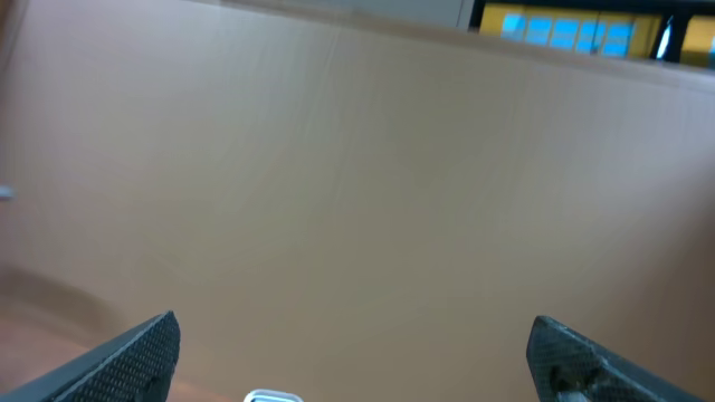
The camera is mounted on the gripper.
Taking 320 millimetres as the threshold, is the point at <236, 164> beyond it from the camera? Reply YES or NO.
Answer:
YES
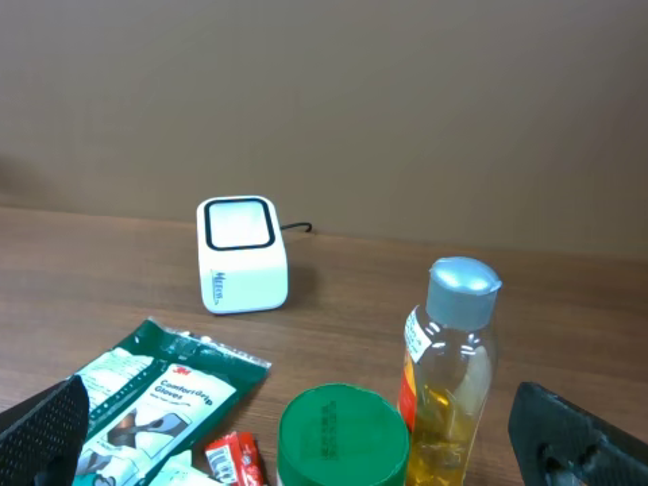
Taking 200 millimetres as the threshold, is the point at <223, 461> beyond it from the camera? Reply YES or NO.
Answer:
YES
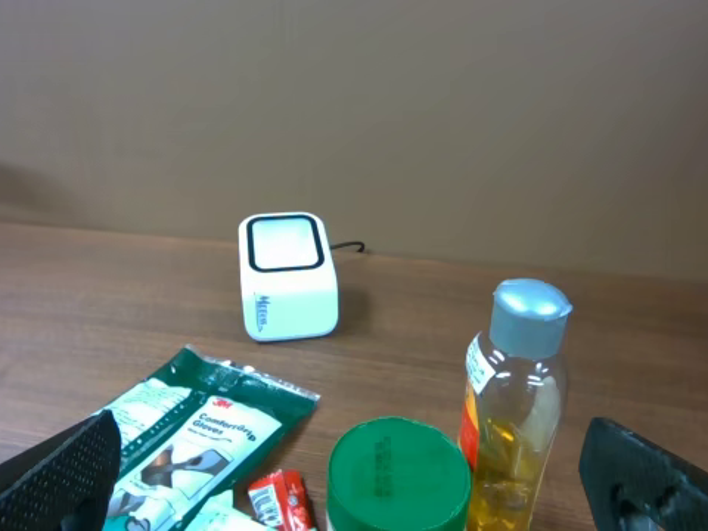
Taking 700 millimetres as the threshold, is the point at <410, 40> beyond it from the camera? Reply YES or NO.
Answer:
NO
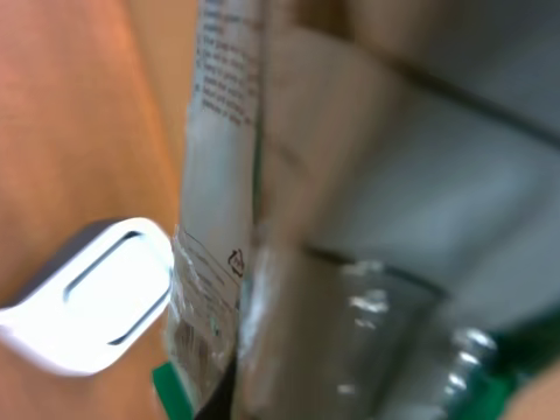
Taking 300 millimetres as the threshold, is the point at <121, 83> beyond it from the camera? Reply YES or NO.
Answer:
YES
